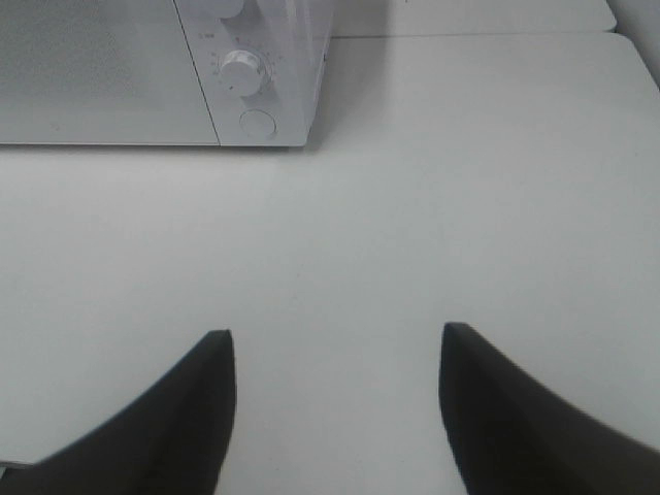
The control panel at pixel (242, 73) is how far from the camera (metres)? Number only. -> 0.444
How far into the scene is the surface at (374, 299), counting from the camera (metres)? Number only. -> 0.418
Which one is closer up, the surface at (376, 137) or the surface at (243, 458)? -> surface at (243, 458)
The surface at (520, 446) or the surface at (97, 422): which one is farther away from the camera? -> surface at (97, 422)
